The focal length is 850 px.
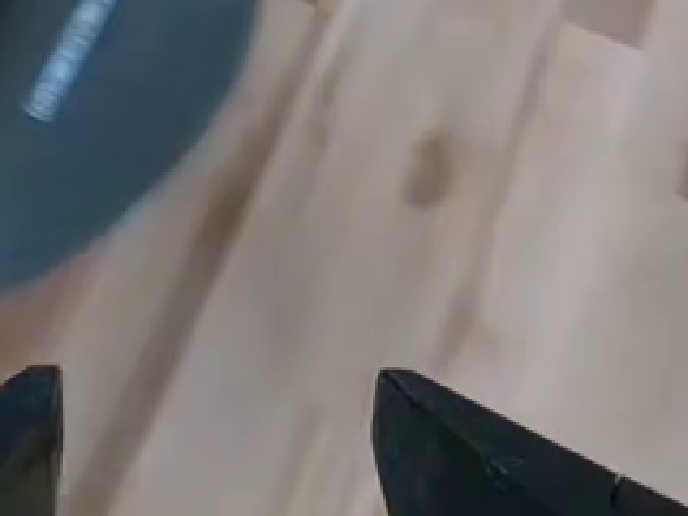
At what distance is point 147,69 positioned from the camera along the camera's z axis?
0.351m

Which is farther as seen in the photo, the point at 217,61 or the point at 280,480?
the point at 217,61

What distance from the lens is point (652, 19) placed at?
41.6 centimetres

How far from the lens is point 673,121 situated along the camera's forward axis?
0.401 metres

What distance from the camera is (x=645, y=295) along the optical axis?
37.0cm

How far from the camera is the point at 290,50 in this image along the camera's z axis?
0.371 metres

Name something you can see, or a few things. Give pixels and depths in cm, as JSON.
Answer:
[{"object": "round grey mat", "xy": [100, 97], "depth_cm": 34.2}, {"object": "small pale label", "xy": [87, 24], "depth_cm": 35.1}]

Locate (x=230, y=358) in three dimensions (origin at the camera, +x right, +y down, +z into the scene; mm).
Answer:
(-44, 38, 322)

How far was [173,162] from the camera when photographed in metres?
0.341

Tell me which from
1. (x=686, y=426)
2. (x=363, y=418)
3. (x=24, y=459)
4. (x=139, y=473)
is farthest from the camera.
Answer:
(x=686, y=426)

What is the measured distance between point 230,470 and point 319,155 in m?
0.134

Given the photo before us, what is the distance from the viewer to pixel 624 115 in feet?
1.300

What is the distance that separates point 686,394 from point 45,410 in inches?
12.57

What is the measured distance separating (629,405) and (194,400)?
16.7 centimetres

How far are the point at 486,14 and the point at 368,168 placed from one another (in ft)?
0.314

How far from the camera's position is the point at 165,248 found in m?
0.329

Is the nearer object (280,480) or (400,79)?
(280,480)

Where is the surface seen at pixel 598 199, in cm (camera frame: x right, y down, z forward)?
(10.2, -2.4, 38.0)
